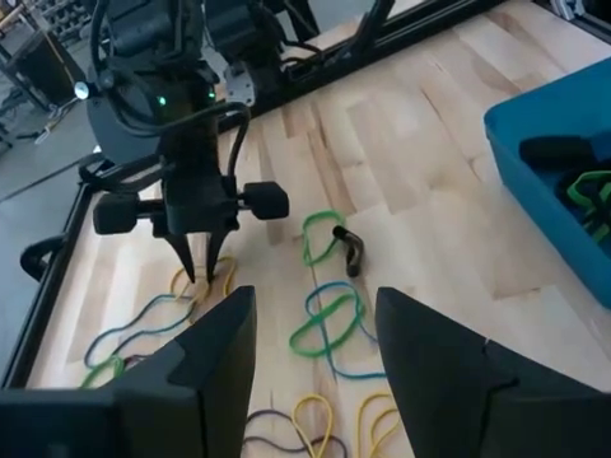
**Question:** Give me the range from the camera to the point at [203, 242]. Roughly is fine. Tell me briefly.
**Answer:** The point at [203, 242] is at a depth of 49 centimeters.

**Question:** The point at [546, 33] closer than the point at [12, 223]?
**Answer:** yes

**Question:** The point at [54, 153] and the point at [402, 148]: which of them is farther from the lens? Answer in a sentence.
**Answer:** Of the point at [54, 153] and the point at [402, 148], the one sitting further away is the point at [54, 153].

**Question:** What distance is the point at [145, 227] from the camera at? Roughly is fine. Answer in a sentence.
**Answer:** From the viewpoint of this photo, the point at [145, 227] is 57 centimeters away.

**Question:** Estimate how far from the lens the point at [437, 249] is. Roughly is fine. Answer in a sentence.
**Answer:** In camera coordinates, the point at [437, 249] has a depth of 37 centimeters.

